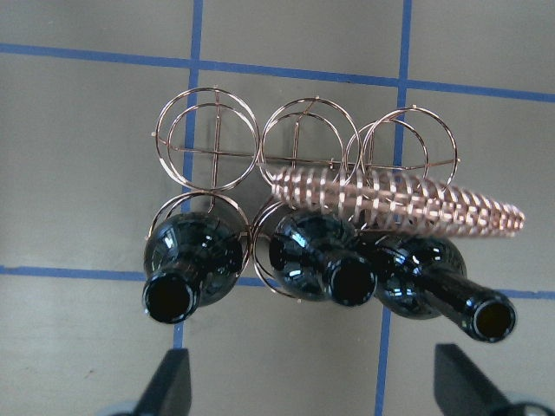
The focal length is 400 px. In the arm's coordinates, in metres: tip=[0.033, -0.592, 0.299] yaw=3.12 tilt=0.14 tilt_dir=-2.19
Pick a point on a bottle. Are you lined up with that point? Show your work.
Bottle: pixel (184, 238)
Where the gripper would land: (281, 289)
Error right in the picture ≈ -0.068 m
Error up in the picture ≈ 0.042 m
Picture right, in the arm's axes = (cos(yaw), sin(yaw)) = (cos(3.12), sin(3.12)) = (-1.000, 0.022)
Picture up, in the arm's axes = (-sin(yaw), cos(yaw)) = (-0.022, -1.000)
Move = error right × picture right + error up × picture up = -0.068 × (-1.000, 0.022) + 0.042 × (-0.022, -1.000) = (0.067, -0.043) m
Goal = tip + move = (0.033, -0.592) + (0.067, -0.043) = (0.100, -0.635) m
Length of the move = √(0.067² + (-0.043)²) = 0.080 m
Lined up (within 0.02 m)? 0.080 ≥ 0.02, so no
